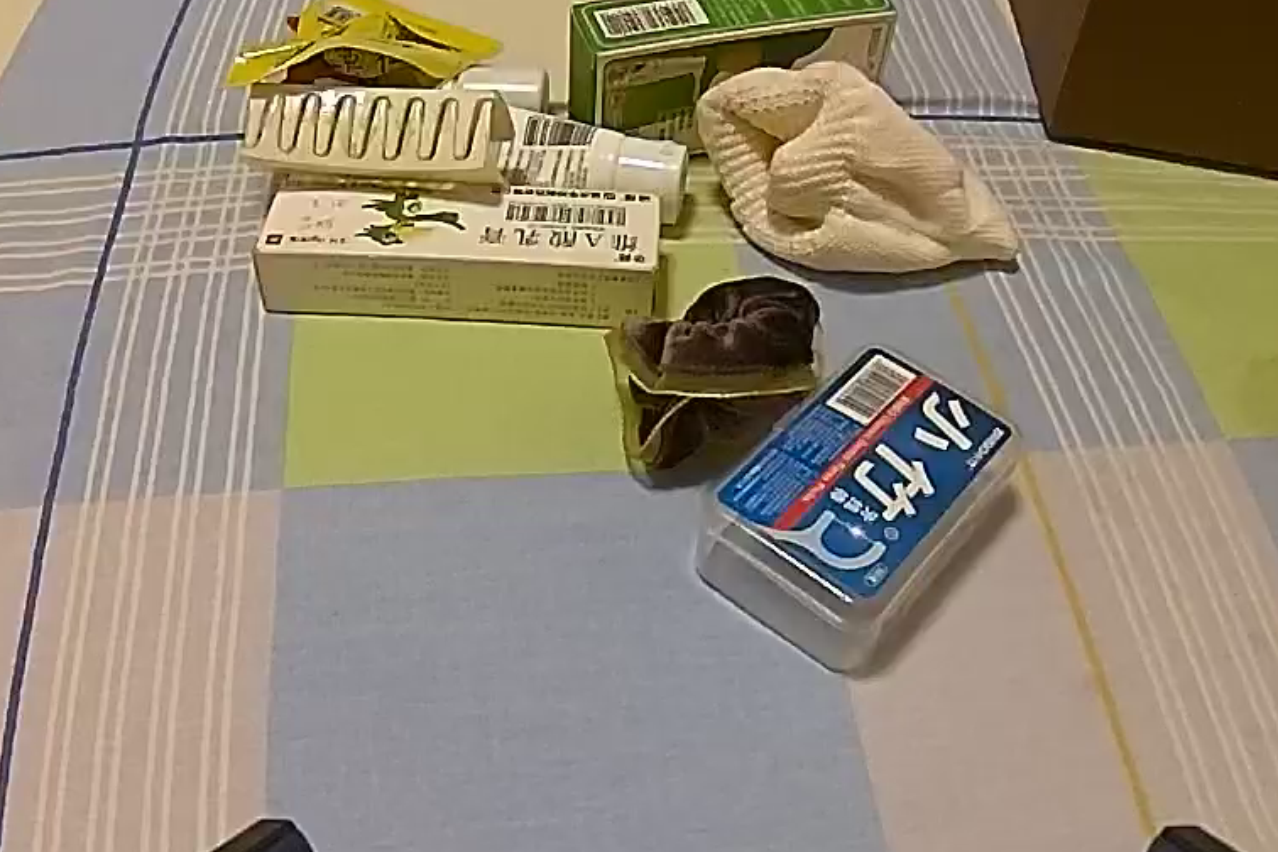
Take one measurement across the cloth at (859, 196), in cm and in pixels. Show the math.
Physical size: about 7.0 cm
Edge pixels: (845, 62), (867, 271)
Size in the image = sqrt((867 - 845)^2 + (271 - 62)^2) = 210 px
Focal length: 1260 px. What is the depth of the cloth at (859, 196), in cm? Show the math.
Depth = focal length * physical size / size in the image = 1260 * 7.0 / 210 = 42.0 cm
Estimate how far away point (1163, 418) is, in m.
0.402
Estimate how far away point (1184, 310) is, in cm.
43.5
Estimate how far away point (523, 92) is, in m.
0.434
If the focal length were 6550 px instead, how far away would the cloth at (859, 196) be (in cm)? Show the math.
Depth = focal length * physical size / size in the image = 6550 * 7.0 / 210 = 218.3 cm
